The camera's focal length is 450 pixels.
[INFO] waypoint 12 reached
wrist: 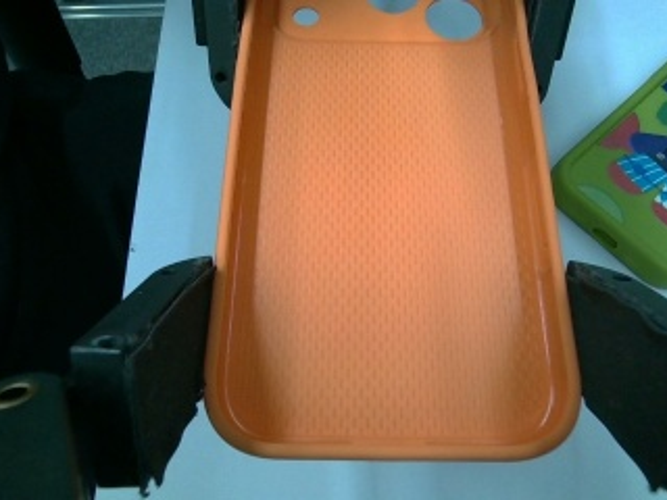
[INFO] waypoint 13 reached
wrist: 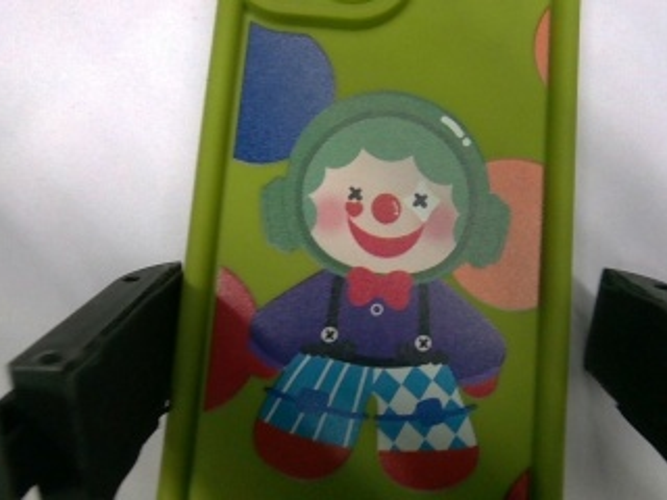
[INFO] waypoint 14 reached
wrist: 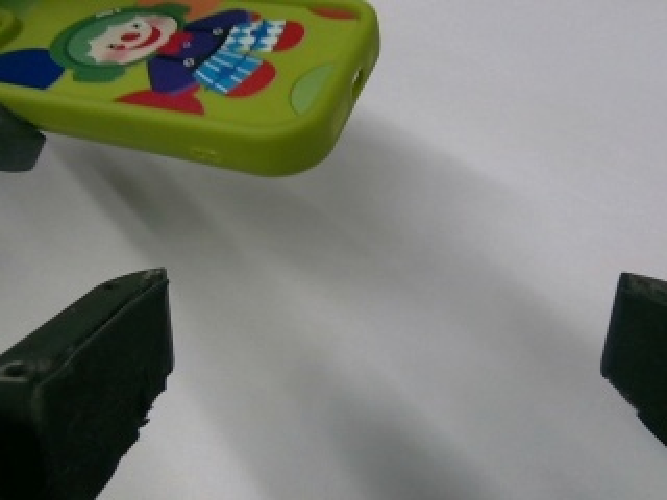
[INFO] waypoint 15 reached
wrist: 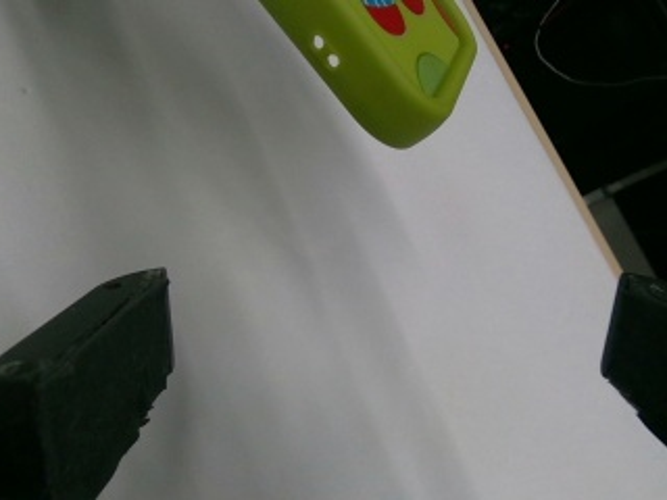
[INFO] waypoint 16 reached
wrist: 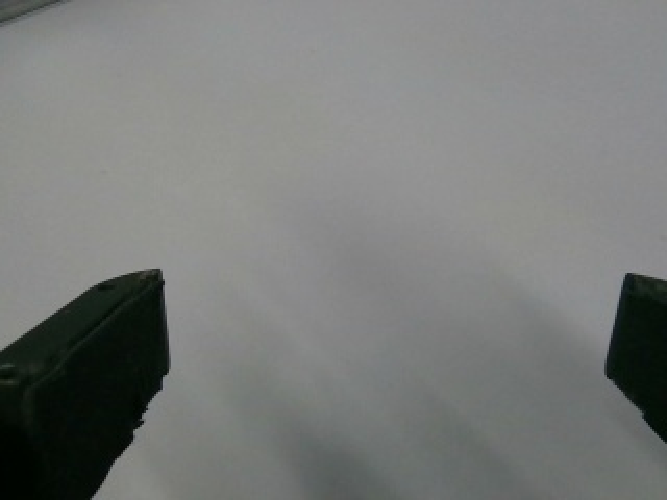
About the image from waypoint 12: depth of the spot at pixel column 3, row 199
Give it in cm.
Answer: Its depth is about 24.3 centimetres.
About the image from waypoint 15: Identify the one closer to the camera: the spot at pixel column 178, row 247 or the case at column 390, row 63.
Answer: The case at column 390, row 63 is closer to the camera.
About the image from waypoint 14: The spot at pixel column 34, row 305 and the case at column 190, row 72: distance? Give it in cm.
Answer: The distance is about 13.8 centimetres.
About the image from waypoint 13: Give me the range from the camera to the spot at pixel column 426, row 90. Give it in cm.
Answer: It's roughly 9.3 centimetres from the lens.
